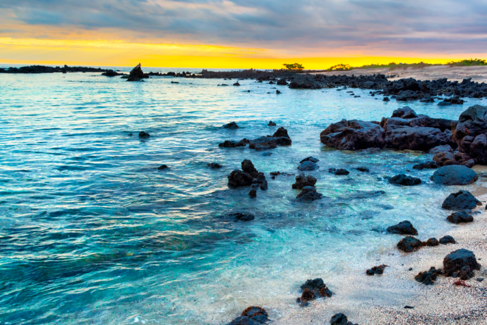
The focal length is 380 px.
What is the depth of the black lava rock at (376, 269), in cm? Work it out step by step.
Edge pixels: (365, 271), (386, 266)
True size ≈ 31.6 cm
Size in the image = √((386 − 365)² + (271 − 266)²) = 22 px
Distance = focal length × true size / size in the image = 380 × 31.6 / 22 = 545.8 cm
